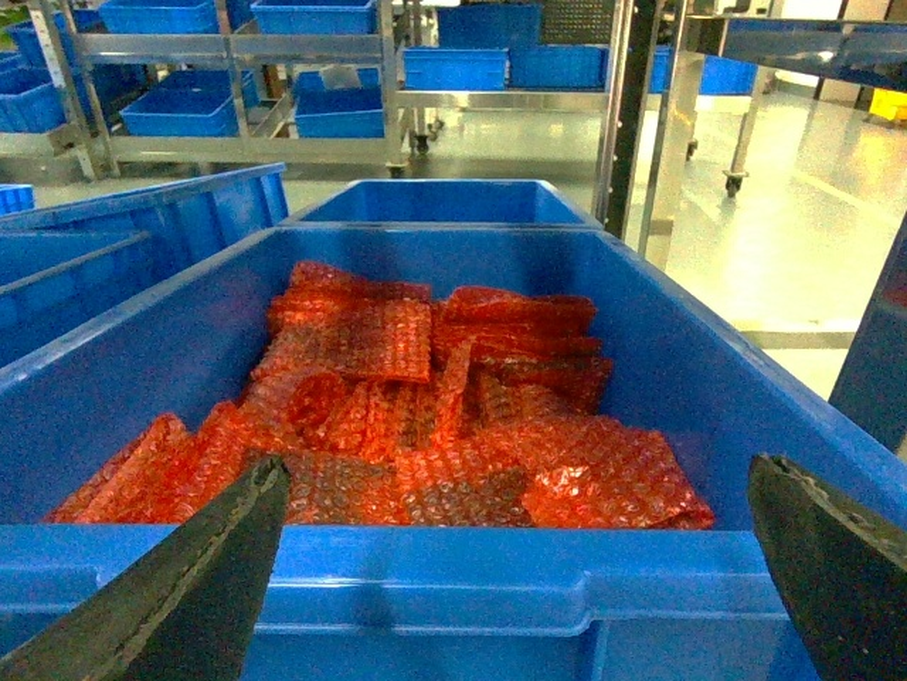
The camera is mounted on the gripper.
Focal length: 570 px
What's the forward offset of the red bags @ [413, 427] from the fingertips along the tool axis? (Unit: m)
0.23m
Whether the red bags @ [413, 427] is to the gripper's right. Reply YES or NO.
NO
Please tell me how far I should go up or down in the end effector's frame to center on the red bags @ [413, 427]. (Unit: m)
down by 0.17m
